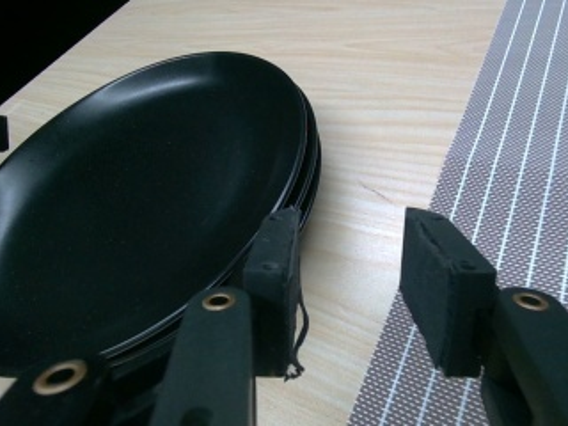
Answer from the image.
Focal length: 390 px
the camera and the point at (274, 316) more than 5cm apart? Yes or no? Yes
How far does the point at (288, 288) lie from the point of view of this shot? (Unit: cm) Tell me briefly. The camera sees the point at (288, 288) at a depth of 7.2cm.
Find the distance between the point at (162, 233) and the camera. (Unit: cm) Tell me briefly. The point at (162, 233) appears at a camera distance of 22.2cm.
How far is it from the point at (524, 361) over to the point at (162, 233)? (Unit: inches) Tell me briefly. distance from the point at (524, 361) to the point at (162, 233) is roughly 7.7in
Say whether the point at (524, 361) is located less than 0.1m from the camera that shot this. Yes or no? Yes
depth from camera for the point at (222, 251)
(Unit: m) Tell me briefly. The point at (222, 251) is at a depth of 0.190m.
